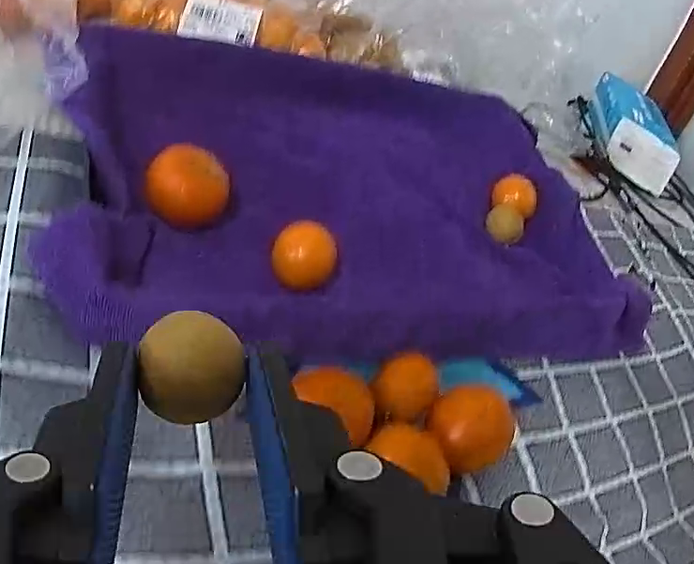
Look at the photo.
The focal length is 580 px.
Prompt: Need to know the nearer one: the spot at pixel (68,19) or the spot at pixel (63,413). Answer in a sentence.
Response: Between the spot at pixel (68,19) and the spot at pixel (63,413), the one that comes first in depth is the spot at pixel (63,413).

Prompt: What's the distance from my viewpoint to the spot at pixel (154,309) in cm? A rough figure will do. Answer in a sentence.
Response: As far as I can tell, the spot at pixel (154,309) is 21cm from the camera.

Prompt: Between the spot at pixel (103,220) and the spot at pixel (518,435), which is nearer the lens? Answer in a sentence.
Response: Of the spot at pixel (518,435) and the spot at pixel (103,220), the shallower in depth is the spot at pixel (103,220).

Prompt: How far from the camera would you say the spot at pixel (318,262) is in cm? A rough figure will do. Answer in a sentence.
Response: The range from the camera to the spot at pixel (318,262) is 27cm.

